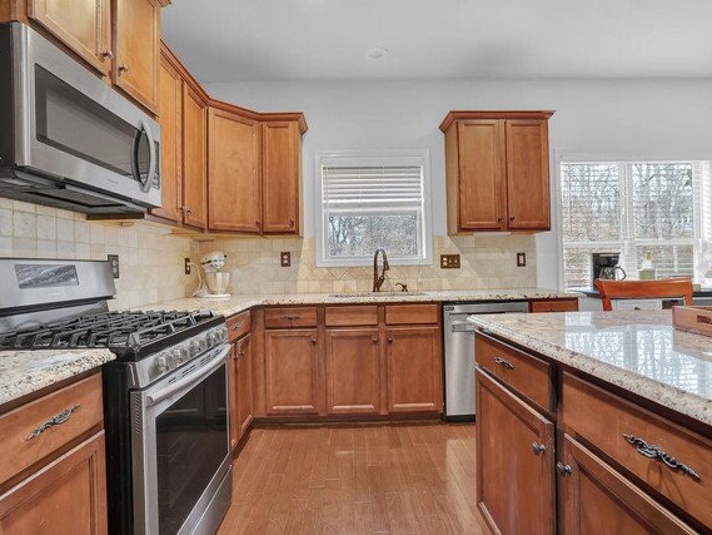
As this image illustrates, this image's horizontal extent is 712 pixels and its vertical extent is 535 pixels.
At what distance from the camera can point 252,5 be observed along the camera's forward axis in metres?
2.52

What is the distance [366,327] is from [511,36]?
228 centimetres

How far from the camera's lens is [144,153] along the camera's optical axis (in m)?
1.74

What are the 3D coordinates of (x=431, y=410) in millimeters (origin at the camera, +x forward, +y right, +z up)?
(2843, 519, -984)

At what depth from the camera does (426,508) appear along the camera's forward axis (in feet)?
6.17

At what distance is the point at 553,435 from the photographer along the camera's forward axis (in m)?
1.11

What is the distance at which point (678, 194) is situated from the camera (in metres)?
3.66

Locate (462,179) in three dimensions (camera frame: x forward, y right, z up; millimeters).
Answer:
(3176, 821, 676)

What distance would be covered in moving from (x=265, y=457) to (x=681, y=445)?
218 centimetres

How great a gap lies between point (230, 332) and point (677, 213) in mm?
3901

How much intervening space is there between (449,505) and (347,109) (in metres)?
2.96

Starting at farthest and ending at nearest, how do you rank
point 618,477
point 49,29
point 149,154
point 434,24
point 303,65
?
1. point 303,65
2. point 434,24
3. point 149,154
4. point 49,29
5. point 618,477

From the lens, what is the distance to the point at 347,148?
3.50 metres

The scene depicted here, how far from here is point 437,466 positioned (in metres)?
2.26

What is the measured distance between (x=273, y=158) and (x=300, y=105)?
692 millimetres

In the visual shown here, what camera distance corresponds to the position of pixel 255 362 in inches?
109

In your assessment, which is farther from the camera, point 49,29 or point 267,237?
point 267,237

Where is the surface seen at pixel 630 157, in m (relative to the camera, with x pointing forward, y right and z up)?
(3.60, 2.40, 0.96)

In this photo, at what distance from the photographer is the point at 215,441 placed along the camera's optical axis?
1783 millimetres

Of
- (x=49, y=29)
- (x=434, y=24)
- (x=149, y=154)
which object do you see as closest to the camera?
(x=49, y=29)

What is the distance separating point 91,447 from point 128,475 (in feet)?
0.53

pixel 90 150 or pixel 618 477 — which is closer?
pixel 618 477
